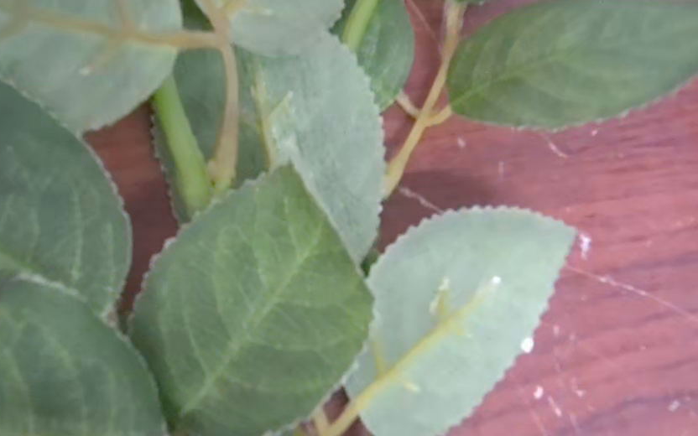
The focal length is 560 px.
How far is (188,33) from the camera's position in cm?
9.8

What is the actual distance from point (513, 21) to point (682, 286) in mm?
76

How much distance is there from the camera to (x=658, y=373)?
142 mm

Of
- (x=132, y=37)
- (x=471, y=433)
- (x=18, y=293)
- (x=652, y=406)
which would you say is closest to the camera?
(x=18, y=293)

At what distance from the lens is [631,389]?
0.14 metres

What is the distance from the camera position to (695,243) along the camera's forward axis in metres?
0.16

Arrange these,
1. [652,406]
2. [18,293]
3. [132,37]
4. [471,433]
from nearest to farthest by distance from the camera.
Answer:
[18,293] < [132,37] < [471,433] < [652,406]

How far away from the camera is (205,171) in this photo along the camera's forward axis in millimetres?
97

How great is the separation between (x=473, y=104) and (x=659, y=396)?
79 millimetres

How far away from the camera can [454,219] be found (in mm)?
106

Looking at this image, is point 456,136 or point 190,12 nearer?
point 190,12

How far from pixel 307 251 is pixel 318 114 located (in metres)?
0.03

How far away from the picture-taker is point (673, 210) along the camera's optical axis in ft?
0.51

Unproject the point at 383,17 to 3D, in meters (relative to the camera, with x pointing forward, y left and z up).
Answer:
(0.125, -0.007, 0.040)

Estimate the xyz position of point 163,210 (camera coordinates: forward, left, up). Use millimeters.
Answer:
(105, 36, 1)

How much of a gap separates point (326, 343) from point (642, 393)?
93 millimetres

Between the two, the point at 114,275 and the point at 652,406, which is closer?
the point at 114,275

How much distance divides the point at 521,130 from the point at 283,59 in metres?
0.06

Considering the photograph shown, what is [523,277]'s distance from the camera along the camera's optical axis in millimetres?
103

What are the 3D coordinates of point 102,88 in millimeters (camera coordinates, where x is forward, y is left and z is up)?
(93, 42, 20)

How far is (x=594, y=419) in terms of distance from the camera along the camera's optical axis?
13.1 cm

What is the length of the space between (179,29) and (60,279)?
45 mm
